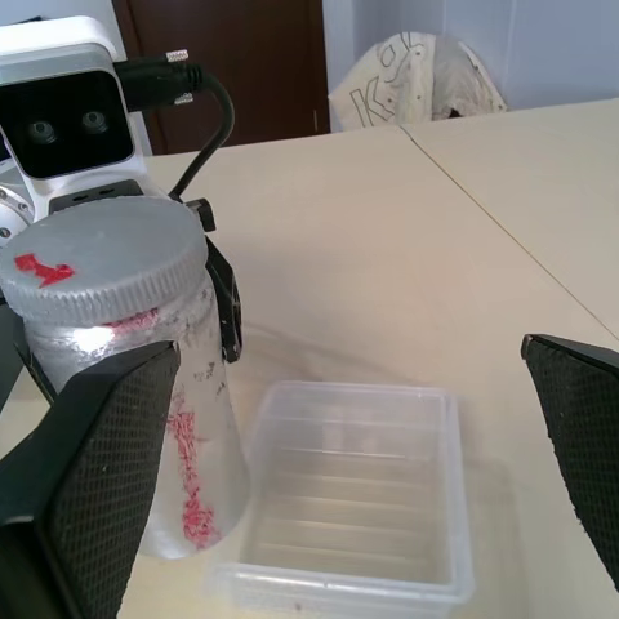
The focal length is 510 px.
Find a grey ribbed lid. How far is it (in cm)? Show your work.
Position in the image: (103, 261)
Edges: (2, 286), (202, 236)
Apparent span = √((202 - 2)² + (286 - 236)²) = 206 px
Physical span ≈ 4.8 cm
Depth = focal length · physical span / apparent span = 510 · 4.8 / 206 = 11.9 cm
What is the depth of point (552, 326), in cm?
34.9
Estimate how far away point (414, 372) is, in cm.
32.3
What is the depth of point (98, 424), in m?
0.067
